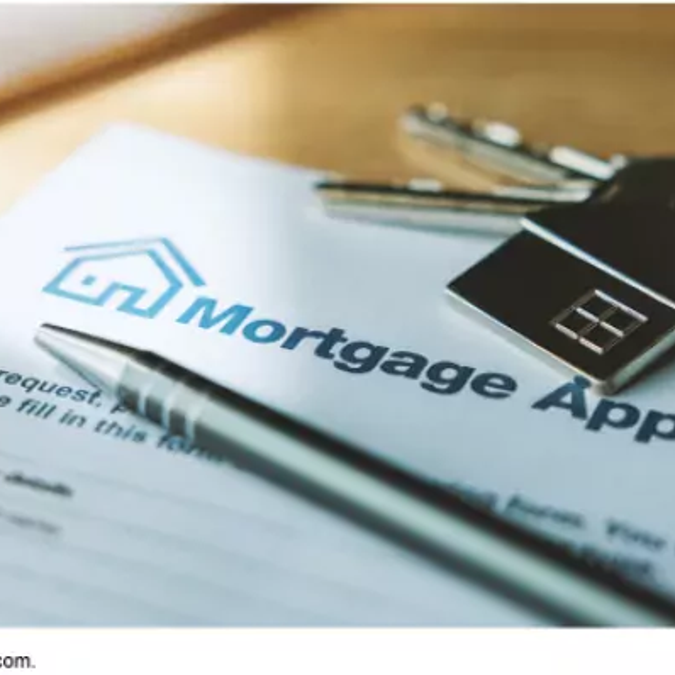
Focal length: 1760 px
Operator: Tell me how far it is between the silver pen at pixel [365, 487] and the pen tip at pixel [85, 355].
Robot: 4.3 cm
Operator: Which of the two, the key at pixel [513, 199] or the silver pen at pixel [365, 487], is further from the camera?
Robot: The key
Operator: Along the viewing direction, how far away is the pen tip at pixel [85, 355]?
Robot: 22.2 cm
